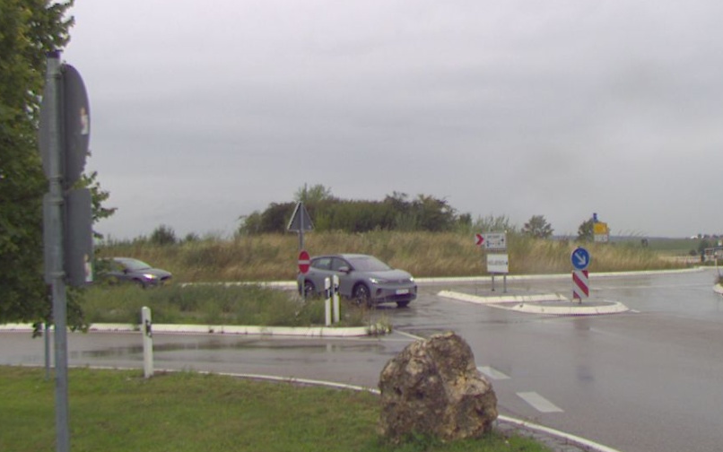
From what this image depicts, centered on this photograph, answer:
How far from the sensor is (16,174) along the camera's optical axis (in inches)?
365

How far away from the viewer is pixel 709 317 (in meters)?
20.6

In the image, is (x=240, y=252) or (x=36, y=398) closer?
(x=36, y=398)

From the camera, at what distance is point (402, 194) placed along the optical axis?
62085mm

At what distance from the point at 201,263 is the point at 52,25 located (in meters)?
35.1

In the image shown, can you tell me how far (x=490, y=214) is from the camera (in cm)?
5964

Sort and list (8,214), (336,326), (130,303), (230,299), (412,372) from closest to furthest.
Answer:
(412,372) → (8,214) → (336,326) → (130,303) → (230,299)

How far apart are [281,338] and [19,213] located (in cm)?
1335

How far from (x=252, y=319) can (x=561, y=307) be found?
8175 mm

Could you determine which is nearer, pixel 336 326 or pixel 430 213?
pixel 336 326

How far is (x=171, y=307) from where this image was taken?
24.0 m

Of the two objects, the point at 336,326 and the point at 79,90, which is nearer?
the point at 79,90

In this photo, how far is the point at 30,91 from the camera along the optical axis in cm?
927

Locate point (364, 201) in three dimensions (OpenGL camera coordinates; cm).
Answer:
(21, 151, -5819)

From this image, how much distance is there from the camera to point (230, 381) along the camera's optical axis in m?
12.2

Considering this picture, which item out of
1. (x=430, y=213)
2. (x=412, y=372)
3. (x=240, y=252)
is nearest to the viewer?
(x=412, y=372)

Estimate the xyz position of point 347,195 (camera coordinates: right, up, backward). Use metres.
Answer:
(-0.88, 1.88, -58.20)

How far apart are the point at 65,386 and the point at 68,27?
601 centimetres

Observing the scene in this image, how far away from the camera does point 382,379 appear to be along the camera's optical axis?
24.9 ft

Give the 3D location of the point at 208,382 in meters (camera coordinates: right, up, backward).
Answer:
(-2.09, -2.07, -12.20)

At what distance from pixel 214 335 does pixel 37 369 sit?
575 centimetres

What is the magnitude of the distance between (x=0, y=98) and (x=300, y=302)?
15.4 meters

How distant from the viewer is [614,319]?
819 inches
